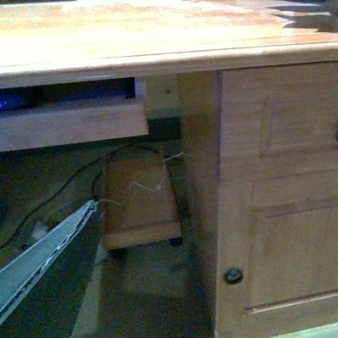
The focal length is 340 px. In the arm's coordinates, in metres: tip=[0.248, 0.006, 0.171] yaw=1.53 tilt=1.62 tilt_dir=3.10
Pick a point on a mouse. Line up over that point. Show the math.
Mouse: pixel (0, 101)
Where the gripper would land: (233, 329)
Offset right in the picture: about -0.251 m
Offset up in the picture: about 0.285 m
Picture right, in the arm's axes = (cos(yaw), sin(yaw)) = (cos(1.53), sin(1.53)) = (0.041, 0.999)
Picture up, in the arm's axes = (-sin(yaw), cos(yaw)) = (-0.999, 0.041)
Move = offset right * picture right + offset up * picture up = -0.251 * (0.041, 0.999) + 0.285 * (-0.999, 0.041) = (-0.295, -0.239) m
New position = tip + move = (0.248, 0.006) + (-0.295, -0.239) = (-0.047, -0.233) m
Distance to move = sqrt((-0.295)^2 + (-0.239)^2) = 0.380 m
Already lined up (within 0.02 m)? 0.380 >= 0.02, so no
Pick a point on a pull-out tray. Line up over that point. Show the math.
Pull-out tray: pixel (39, 126)
Where the gripper would land: (233, 329)
Offset right in the picture: about -0.208 m
Offset up in the picture: about 0.275 m
Picture right, in the arm's axes = (cos(yaw), sin(yaw)) = (cos(1.53), sin(1.53)) = (0.041, 0.999)
Picture up, in the arm's axes = (-sin(yaw), cos(yaw)) = (-0.999, 0.041)
Move = offset right * picture right + offset up * picture up = -0.208 * (0.041, 0.999) + 0.275 * (-0.999, 0.041) = (-0.283, -0.197) m
New position = tip + move = (0.248, 0.006) + (-0.283, -0.197) = (-0.035, -0.191) m
Distance to move = sqrt((-0.283)^2 + (-0.197)^2) = 0.345 m
Already lined up (within 0.02 m)? 0.345 >= 0.02, so no
